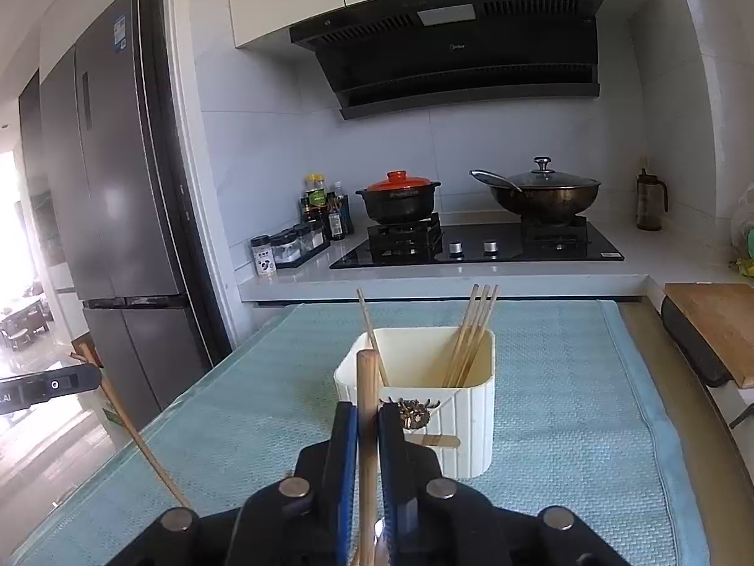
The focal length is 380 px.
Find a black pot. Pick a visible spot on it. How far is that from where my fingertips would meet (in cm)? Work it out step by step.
Where the fingertips would meet: at (368, 416), depth ~ 12.9 cm
Black pot: at (389, 205), depth ~ 102.8 cm
Forward = object depth - fingertip depth = 102.8 - 12.9 = 89.9 cm
Right of the fingertips ~ 6.8 cm
Down from the fingertips ~ -32.9 cm
Straight-line distance = sqrt(forward**2 + right**2 + down**2) = sqrt(89.9**2 + 6.8**2 + (-32.9)**2) = 96.0 cm
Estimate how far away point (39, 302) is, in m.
3.317
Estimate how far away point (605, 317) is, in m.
0.617
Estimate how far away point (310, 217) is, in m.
1.298
